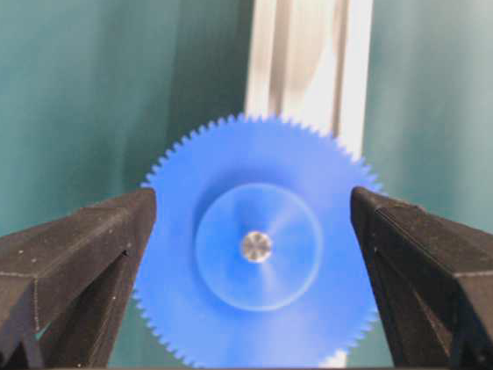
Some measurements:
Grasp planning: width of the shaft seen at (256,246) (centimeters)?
1.1
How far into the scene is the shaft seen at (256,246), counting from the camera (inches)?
7.9
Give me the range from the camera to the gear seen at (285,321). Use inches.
8.8
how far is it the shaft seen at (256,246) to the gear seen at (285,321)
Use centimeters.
4.1
